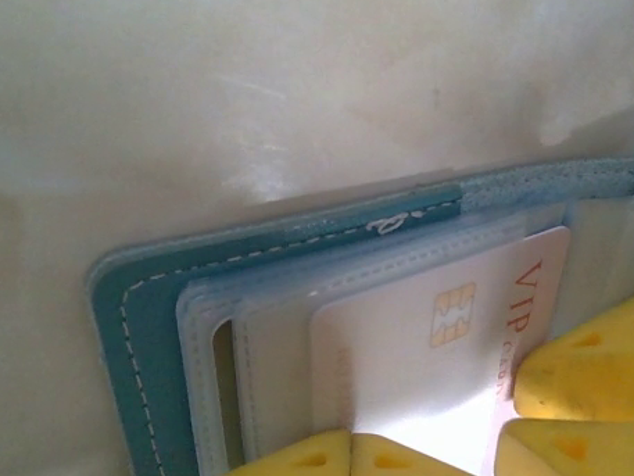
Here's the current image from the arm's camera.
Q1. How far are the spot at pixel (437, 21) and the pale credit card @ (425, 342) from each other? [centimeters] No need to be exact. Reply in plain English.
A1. The Euclidean distance from the spot at pixel (437, 21) to the pale credit card @ (425, 342) measures 5 cm.

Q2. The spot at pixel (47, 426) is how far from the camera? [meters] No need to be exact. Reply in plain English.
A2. In this image, the depth of the spot at pixel (47, 426) is roughly 0.08 m.

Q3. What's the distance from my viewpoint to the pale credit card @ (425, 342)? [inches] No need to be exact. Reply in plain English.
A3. Seen from the camera, the pale credit card @ (425, 342) lies at a depth of 4 in.

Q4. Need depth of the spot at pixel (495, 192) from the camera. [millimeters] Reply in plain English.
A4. The spot at pixel (495, 192) appears at a camera distance of 93 mm.

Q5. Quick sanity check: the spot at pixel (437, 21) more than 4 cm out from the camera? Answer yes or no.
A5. yes

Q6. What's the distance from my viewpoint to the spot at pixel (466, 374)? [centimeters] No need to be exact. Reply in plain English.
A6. The z-distance from the camera to the spot at pixel (466, 374) is 10 cm.

